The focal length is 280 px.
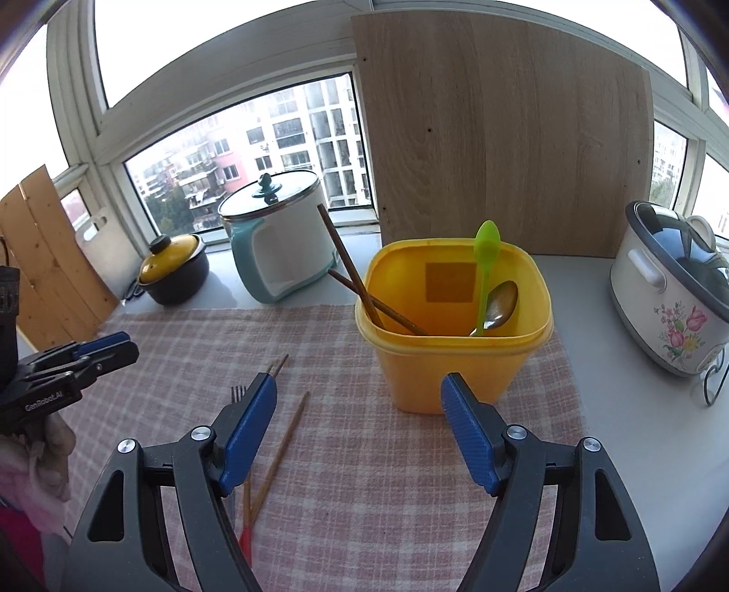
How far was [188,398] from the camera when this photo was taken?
0.316 metres

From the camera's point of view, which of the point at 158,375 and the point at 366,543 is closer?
the point at 366,543

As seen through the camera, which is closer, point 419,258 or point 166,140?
point 419,258

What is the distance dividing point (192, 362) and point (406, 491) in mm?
339

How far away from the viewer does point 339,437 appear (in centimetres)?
26.3

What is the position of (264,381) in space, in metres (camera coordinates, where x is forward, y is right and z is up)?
(0.103, -0.038, -0.031)

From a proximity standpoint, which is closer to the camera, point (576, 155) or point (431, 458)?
point (431, 458)

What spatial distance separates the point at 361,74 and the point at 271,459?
1.644ft

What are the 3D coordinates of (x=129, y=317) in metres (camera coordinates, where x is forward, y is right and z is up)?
(0.476, -0.522, -0.033)

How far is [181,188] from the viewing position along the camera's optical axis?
55.7 centimetres

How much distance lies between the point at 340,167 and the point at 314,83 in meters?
0.183

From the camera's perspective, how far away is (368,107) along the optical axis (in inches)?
13.02

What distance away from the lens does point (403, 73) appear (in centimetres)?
29.0

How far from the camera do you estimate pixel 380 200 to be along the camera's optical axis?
1.371ft

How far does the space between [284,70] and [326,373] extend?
46.7 cm

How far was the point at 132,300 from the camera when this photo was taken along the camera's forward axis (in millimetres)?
532

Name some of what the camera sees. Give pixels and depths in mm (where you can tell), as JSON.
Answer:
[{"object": "green spoon", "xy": [485, 255], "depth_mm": 224}, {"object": "flowered rice cooker", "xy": [670, 283]}, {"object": "yellow container", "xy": [456, 355], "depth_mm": 162}, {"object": "metal spoon", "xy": [499, 305], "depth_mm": 234}]

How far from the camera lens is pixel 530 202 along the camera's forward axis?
36.9 cm
